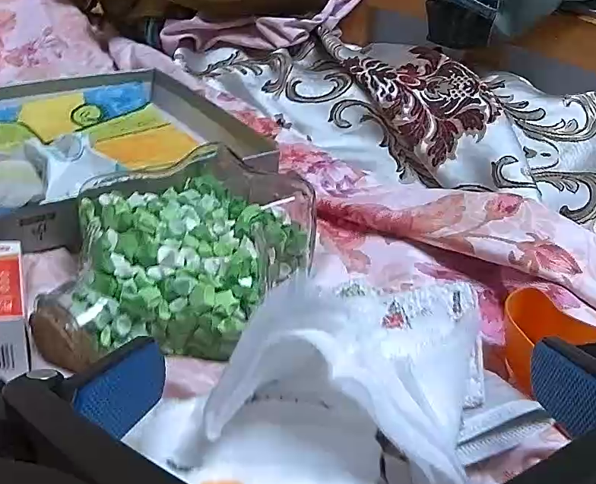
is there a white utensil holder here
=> no
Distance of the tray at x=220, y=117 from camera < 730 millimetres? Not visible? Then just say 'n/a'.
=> yes
